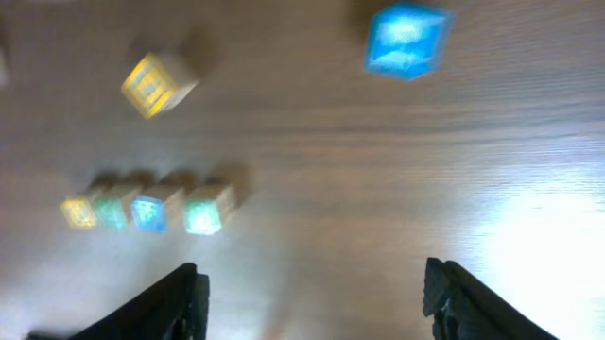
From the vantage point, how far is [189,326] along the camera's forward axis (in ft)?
0.23

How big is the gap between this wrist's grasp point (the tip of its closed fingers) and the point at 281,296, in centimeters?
24.2

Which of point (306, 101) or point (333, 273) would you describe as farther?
point (333, 273)

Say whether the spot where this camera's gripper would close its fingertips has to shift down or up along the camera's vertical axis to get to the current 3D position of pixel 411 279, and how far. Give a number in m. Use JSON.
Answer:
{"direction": "down", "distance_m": 0.059}

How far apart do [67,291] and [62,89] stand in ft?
1.04

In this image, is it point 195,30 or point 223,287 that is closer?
point 195,30

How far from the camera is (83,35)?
25.3 centimetres

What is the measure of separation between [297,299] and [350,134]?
0.608 feet

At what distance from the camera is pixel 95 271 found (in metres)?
0.40

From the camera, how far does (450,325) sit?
0.07 metres

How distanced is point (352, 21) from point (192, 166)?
7.11 inches

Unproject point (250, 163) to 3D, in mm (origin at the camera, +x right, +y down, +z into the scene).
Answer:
(-42, -4, 259)

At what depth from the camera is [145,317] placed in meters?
0.06

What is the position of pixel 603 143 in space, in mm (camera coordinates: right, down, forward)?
(181, -15, 182)

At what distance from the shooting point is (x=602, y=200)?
0.19 m

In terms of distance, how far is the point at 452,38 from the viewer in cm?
18.1

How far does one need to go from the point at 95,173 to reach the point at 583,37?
406 mm

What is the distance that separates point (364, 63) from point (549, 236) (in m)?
0.18

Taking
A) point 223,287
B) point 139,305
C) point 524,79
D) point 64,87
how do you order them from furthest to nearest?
point 223,287 → point 64,87 → point 524,79 → point 139,305

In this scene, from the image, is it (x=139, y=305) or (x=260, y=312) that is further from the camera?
(x=260, y=312)

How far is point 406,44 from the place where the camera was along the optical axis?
161mm

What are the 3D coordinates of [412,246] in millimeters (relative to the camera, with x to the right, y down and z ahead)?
(91, 63, 248)

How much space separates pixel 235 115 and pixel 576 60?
0.716 feet

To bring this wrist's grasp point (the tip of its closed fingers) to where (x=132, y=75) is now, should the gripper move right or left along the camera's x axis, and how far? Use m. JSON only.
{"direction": "left", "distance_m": 0.120}

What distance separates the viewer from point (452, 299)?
0.219ft

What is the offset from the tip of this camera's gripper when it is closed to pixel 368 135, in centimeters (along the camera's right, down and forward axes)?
(4.9, -5.9, 12.5)

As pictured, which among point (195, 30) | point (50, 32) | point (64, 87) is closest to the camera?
point (195, 30)
